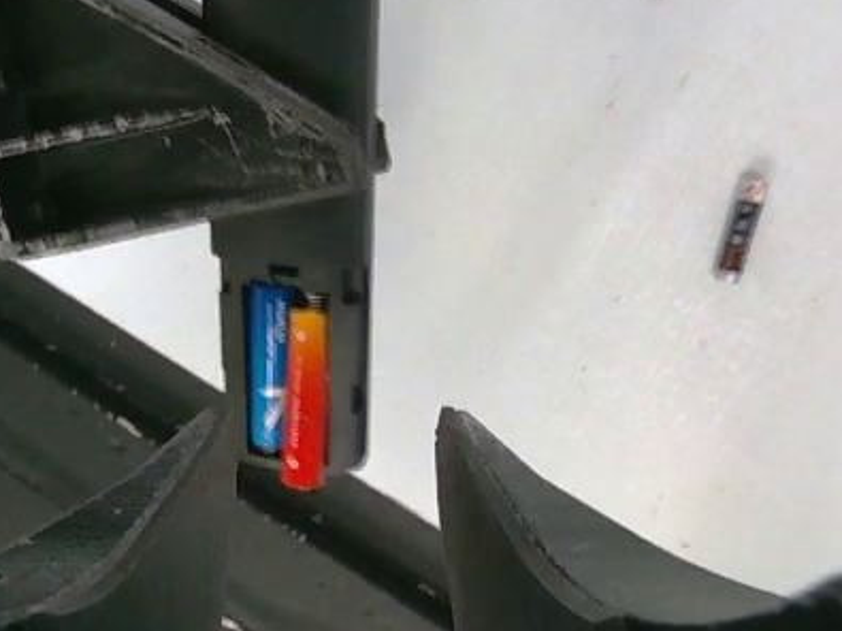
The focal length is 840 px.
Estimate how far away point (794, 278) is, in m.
0.338
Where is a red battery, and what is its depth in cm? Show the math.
Position in the image: (305, 378)
Edges: (302, 489), (313, 300)
Apparent span = sqrt((313 - 302)**2 + (489 - 300)**2) = 189 px
True span ~ 4.7 cm
Distance from the camera = focal length * true span / apparent span = 840 * 4.7 / 189 = 20.9 cm
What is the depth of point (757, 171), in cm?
33.4
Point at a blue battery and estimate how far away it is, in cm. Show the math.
Position in the image: (269, 299)
Edges: (271, 284), (271, 455)
Apparent span = 455 - 284 = 171 px
True span ~ 4.4 cm
Distance from the camera = focal length * true span / apparent span = 840 * 4.4 / 171 = 21.6 cm
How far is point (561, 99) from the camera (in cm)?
34.6
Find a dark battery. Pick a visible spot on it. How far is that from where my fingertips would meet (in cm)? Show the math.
Where the fingertips would meet: pixel (334, 426), depth ~ 14.9 cm
Dark battery: pixel (751, 192), depth ~ 32.9 cm
Forward = object depth - fingertip depth = 32.9 - 14.9 = 18.0 cm
Right of the fingertips ~ 16.4 cm
Down from the fingertips ~ -7.2 cm
Distance = sqrt(forward**2 + right**2 + down**2) = sqrt(18.0**2 + 16.4**2 + (-7.2)**2) = 25.4 cm
